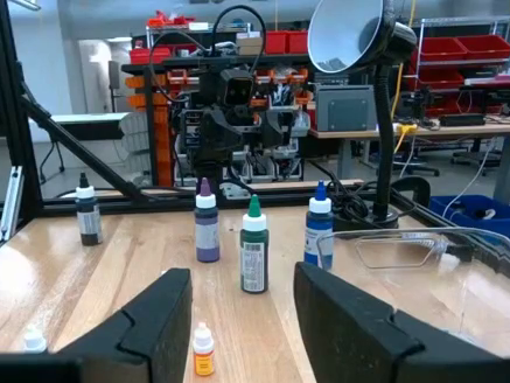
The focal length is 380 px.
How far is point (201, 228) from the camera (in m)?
0.538
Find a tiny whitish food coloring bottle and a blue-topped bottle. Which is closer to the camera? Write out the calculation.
Tiny whitish food coloring bottle: pixel (203, 343), depth ≈ 32.7 cm
Blue-topped bottle: pixel (320, 203), depth ≈ 48.2 cm
Compare the depths: 32.7 < 48.2
Closer to the camera: tiny whitish food coloring bottle
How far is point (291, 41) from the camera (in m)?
2.281
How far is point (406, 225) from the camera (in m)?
0.627
